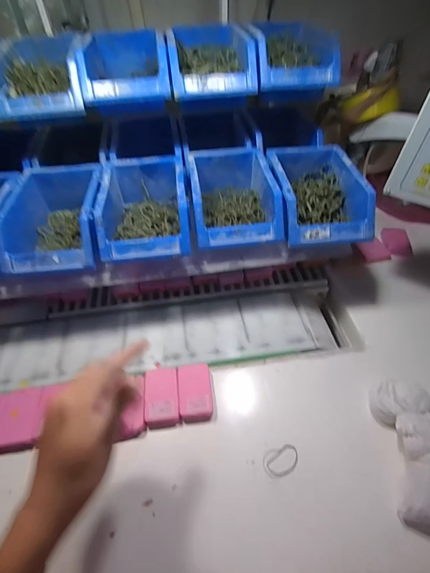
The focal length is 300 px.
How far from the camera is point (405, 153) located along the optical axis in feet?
1.31

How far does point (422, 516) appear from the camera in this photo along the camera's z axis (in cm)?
30.7

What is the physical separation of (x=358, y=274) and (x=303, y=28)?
444 millimetres

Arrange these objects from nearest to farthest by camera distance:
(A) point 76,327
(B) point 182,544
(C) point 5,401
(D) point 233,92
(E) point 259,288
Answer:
(B) point 182,544, (C) point 5,401, (D) point 233,92, (A) point 76,327, (E) point 259,288

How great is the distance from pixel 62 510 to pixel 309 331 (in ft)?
1.26

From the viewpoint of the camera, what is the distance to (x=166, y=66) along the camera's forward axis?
0.43 metres

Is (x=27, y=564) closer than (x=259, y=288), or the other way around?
(x=27, y=564)

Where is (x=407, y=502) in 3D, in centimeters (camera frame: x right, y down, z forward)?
(20.6, 23.2, 32.5)

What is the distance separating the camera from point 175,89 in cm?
43.7

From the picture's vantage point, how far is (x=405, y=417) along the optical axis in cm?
36.7

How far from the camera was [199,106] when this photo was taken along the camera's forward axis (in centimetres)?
59.7

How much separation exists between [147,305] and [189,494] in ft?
0.95

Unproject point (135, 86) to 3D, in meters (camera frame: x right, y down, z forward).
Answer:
(-0.114, -0.286, 0.435)

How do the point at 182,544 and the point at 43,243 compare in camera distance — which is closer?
the point at 182,544

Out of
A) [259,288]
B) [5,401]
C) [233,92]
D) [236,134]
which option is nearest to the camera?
[5,401]

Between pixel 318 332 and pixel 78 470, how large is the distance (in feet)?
1.25

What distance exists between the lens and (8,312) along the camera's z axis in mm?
552

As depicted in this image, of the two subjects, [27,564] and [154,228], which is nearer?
[27,564]

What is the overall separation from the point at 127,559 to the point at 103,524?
0.04 m

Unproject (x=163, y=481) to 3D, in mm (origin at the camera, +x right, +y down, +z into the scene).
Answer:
(-61, 233, 358)

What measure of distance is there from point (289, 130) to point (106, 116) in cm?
36.4

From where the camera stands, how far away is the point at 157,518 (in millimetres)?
332

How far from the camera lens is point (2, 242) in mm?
391
